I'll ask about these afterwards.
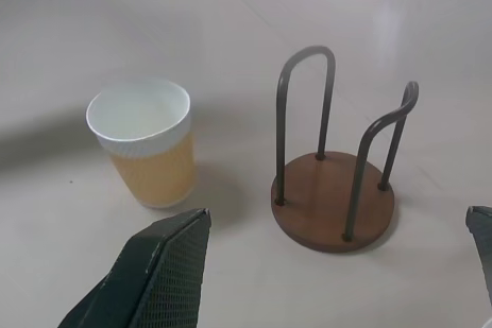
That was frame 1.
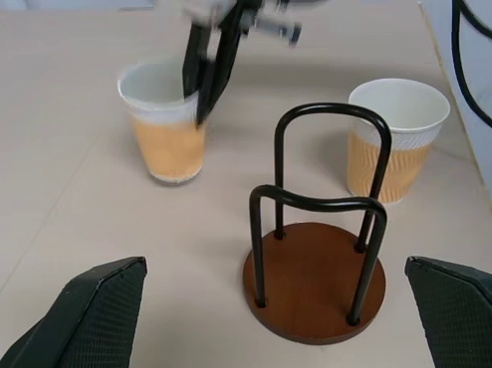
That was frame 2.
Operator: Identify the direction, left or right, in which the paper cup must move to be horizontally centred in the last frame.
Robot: Right.
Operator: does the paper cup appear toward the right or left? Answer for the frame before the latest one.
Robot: Left.
